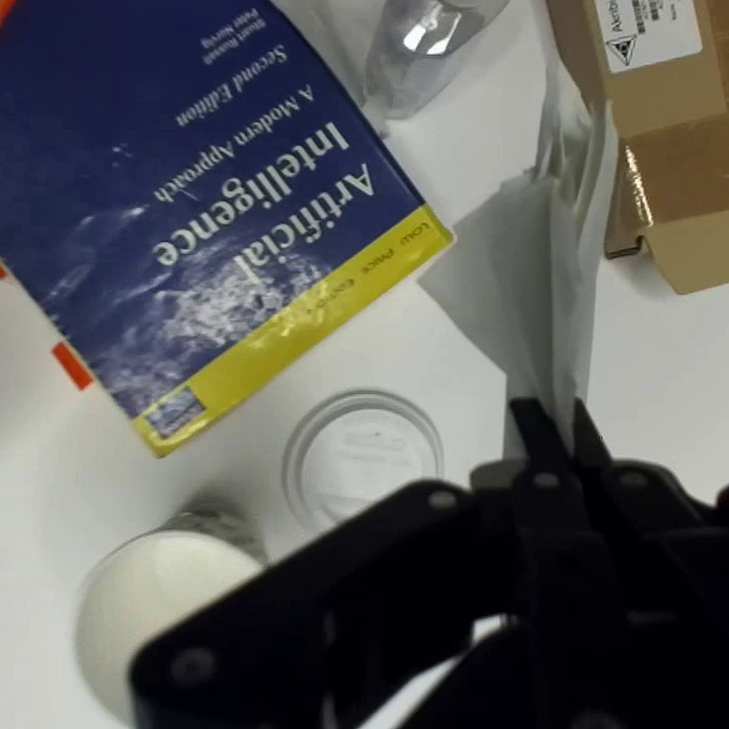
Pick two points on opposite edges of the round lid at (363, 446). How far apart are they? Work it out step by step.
Real size ≈ 8.7 cm
Endpoints: (285, 485), (426, 417)
Apparent size = √((426 - 285)² + (485 - 417)²) = 157 px
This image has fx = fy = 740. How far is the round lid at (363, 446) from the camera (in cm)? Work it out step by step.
Depth = focal length · real size / apparent size = 740 · 8.7 / 157 = 41.0 cm
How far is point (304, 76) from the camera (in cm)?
36.6
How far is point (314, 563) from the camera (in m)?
0.104
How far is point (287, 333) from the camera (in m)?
0.368
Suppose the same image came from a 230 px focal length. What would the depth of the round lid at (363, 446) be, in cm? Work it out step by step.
Depth = focal length · real size / apparent size = 230 · 8.7 / 157 = 12.7 cm
